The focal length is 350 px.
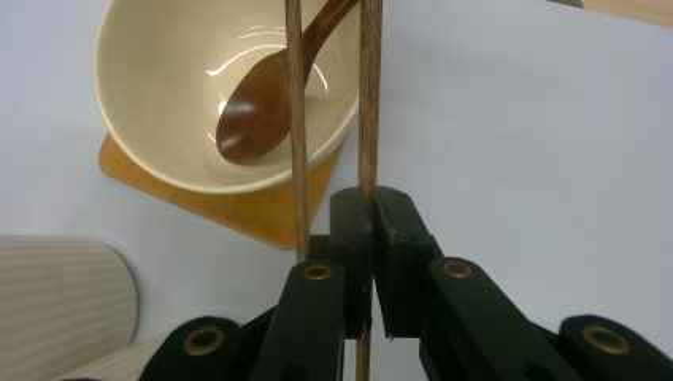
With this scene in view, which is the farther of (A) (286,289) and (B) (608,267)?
(B) (608,267)

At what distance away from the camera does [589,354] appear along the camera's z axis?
0.175ft

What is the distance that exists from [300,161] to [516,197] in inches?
5.26

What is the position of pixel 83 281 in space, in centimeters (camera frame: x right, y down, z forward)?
(-12.3, 4.4, 16.6)

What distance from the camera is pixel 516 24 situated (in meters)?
0.200

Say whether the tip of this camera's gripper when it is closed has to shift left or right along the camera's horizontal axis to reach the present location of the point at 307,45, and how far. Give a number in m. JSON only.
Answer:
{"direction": "left", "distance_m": 0.021}

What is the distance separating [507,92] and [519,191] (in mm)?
57

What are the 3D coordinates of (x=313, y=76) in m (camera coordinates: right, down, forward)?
(-0.012, -0.064, 0.190)

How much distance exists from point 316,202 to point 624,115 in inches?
6.96

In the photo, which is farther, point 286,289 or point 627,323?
point 627,323

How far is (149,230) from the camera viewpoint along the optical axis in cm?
20.7

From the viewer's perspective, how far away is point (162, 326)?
0.654ft

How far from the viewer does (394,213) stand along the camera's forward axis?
9.0 cm

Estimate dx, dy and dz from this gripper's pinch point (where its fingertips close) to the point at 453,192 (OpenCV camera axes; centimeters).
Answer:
(5.7, -0.8, 8.0)

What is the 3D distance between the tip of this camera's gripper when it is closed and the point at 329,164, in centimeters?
9.0

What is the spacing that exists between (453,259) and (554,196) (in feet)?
0.477

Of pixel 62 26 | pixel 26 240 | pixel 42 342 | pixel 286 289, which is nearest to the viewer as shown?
pixel 286 289

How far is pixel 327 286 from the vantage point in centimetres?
6.8

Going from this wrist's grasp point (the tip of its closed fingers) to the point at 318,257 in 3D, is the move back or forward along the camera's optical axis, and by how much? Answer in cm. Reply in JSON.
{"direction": "back", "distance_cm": 2.7}

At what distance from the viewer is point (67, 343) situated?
149mm

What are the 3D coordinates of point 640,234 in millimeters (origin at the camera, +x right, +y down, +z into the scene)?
(161, 22, 180)

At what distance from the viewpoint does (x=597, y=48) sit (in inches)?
7.62

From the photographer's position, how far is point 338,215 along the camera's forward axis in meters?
0.093

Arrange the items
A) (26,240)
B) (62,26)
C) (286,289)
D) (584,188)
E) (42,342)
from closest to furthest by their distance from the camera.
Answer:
1. (286,289)
2. (42,342)
3. (26,240)
4. (584,188)
5. (62,26)

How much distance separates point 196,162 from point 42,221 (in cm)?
12.9

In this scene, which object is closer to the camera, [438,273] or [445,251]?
[438,273]

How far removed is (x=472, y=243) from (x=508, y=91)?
3.53 inches
